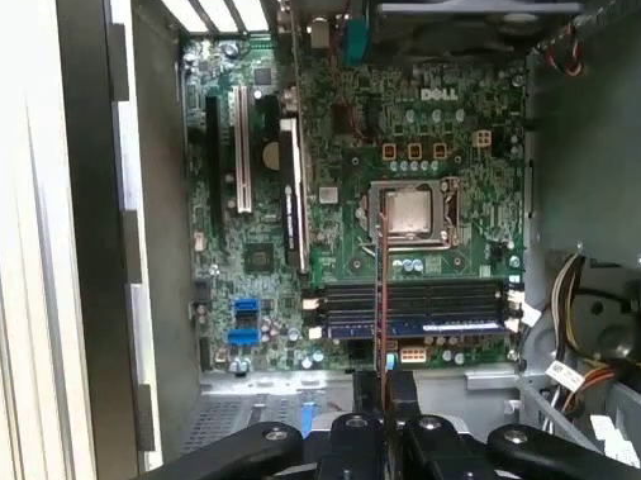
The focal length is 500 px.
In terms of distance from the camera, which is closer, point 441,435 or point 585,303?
point 441,435

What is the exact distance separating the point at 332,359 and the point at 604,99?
24.8 cm

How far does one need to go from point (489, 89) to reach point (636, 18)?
4.85 inches

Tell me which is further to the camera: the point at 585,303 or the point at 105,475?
the point at 585,303

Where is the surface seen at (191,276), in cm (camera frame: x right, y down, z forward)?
(-9.4, 2.7, 36.9)

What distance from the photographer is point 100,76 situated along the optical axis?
20.8 cm

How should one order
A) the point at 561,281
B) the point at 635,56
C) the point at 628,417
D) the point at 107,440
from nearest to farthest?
the point at 107,440
the point at 635,56
the point at 628,417
the point at 561,281

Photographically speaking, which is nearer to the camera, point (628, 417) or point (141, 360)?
point (141, 360)

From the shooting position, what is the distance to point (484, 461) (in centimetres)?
10.0

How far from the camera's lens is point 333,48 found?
0.347m

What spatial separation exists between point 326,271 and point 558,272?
179 millimetres

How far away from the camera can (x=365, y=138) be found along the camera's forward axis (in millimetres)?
358

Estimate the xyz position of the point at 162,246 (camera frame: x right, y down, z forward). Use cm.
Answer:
(-9.8, 0.4, 31.5)

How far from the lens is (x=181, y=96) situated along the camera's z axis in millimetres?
361

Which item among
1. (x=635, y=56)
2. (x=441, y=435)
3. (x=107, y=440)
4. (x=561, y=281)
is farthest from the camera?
(x=561, y=281)

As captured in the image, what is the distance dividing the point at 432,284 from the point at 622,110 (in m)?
0.168

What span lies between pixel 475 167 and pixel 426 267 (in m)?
0.082

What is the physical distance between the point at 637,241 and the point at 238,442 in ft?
0.741

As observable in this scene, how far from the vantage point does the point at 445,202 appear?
1.187ft

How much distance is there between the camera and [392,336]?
13.49 inches

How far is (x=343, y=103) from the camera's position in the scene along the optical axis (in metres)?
0.360

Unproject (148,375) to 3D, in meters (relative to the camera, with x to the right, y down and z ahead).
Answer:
(-0.076, 0.060, 0.223)

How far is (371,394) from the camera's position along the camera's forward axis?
0.154 m
